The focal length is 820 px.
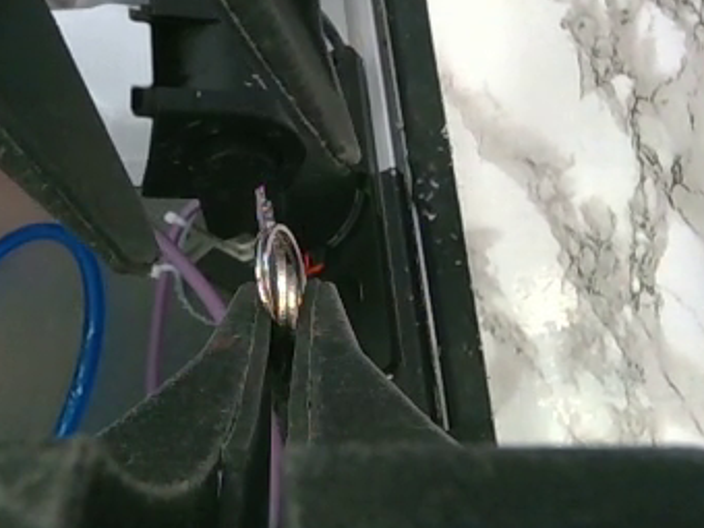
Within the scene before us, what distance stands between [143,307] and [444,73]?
22.6cm

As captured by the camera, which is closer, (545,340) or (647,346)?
(647,346)

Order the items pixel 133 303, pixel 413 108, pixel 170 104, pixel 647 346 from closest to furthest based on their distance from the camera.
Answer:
pixel 170 104
pixel 647 346
pixel 413 108
pixel 133 303

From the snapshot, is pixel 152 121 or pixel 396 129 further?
pixel 396 129

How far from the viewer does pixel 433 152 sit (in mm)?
431

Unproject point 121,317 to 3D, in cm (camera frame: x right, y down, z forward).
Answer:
(-14.2, 3.3, 50.1)

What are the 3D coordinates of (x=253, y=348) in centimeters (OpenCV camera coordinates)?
(-1.3, 1.1, 10.9)

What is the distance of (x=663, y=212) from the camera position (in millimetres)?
353

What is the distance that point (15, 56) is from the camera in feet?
0.489

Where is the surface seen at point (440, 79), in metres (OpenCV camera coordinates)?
(0.048, -0.102, 0.443)

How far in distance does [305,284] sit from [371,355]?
26.3cm

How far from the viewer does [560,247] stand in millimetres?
373

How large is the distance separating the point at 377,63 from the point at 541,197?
14.1cm

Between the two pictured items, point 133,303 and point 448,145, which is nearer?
point 448,145

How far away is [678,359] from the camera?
332mm

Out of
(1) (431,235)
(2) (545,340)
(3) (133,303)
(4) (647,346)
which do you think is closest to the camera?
(4) (647,346)

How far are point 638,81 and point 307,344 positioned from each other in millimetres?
317

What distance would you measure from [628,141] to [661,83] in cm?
3.1

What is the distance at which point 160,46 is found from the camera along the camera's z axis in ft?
1.068

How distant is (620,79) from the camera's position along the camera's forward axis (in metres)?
0.383

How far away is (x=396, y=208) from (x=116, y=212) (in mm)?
280

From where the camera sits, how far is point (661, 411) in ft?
1.080

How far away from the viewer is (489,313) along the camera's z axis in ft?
1.246
